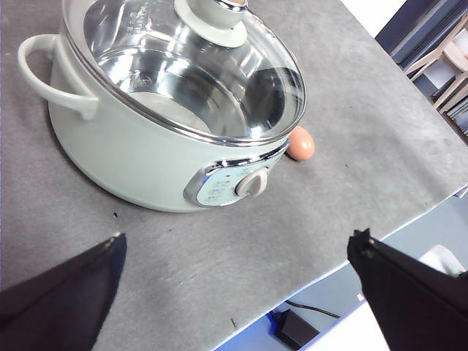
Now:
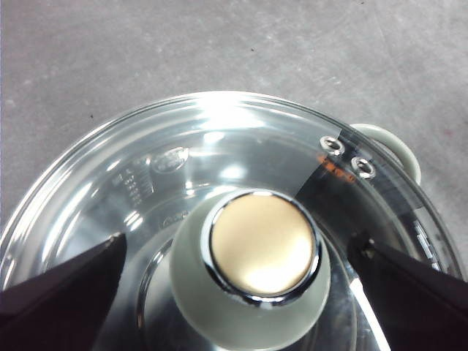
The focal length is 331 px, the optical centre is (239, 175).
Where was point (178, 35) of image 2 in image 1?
out of view
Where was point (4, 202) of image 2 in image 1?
[10, 19]
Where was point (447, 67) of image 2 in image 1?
[334, 78]
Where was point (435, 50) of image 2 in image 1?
[330, 68]
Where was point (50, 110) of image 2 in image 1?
out of view
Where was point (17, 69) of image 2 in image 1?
out of view
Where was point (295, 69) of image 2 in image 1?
hidden
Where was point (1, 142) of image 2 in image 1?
out of view
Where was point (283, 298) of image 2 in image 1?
[232, 8]
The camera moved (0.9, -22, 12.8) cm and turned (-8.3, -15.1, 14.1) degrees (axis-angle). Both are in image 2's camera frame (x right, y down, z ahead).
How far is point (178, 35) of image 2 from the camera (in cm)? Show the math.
In image 1: out of view, so can't triangulate
Depth by eye ≈ 45.4 cm
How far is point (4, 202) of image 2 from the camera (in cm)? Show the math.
In image 1: (10, 19)
Lens distortion: small
Without the rotation = (10, 19) rotated by (8.3, 15.1, -14.1) degrees = (79, 32)
Disparity in y = 32 - 202 = -170 px
Pixels from centre = 32 - 175 = -143 px
Depth = (focal length * move down - pixels from centre * move ahead) / disparity = (331 * (-22) - (-143) * 12.8) / (-170) = (-7282 - (-1830.4)) / (-170) = -5451.6 / (-170) = 32.1 cm
